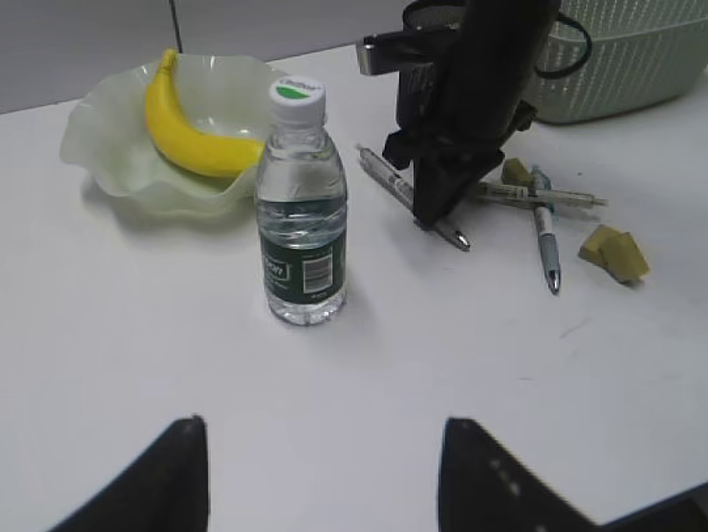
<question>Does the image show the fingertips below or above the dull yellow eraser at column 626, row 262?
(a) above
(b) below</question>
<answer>(b) below</answer>
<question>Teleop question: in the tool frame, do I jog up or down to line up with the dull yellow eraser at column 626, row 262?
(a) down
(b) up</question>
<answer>(a) down</answer>
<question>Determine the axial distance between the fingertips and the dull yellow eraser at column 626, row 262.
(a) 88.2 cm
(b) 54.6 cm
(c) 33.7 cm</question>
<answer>(c) 33.7 cm</answer>
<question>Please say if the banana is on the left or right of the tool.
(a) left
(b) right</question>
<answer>(a) left</answer>
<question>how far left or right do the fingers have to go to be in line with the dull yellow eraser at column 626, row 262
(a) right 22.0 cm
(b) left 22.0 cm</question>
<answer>(a) right 22.0 cm</answer>
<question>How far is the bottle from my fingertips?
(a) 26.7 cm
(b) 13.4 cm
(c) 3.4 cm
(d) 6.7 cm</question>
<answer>(a) 26.7 cm</answer>
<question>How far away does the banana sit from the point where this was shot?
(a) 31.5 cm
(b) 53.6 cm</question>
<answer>(b) 53.6 cm</answer>
